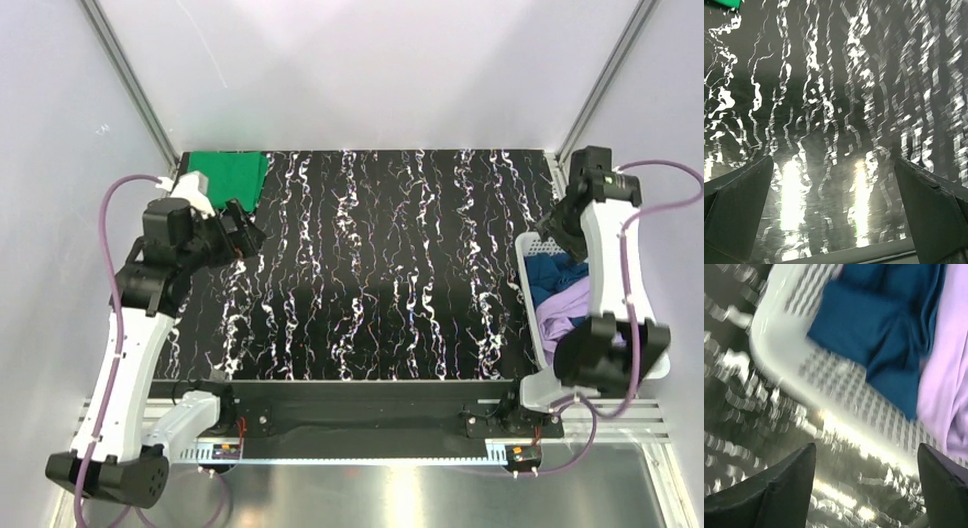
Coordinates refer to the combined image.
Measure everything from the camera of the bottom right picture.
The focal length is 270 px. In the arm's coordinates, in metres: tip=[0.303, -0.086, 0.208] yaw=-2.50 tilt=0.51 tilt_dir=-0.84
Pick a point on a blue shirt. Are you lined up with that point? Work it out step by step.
Blue shirt: pixel (880, 324)
Where the gripper would land: (874, 386)
Error right in the picture ≈ 0.006 m
Error up in the picture ≈ 0.062 m
Picture right, in the arm's axes = (cos(yaw), sin(yaw)) = (cos(-2.50), sin(-2.50)) = (-0.801, -0.598)
Picture up, in the arm's axes = (-sin(yaw), cos(yaw)) = (0.598, -0.801)
Move = error right * picture right + error up * picture up = 0.006 * (-0.801, -0.598) + 0.062 * (0.598, -0.801) = (0.032, -0.053) m
Target = tip + move = (0.303, -0.086) + (0.032, -0.053) = (0.335, -0.139) m
Length of the move = sqrt(0.032^2 + (-0.053)^2) = 0.062 m
Lined up (within 0.02 m)? 0.062 >= 0.02, so no
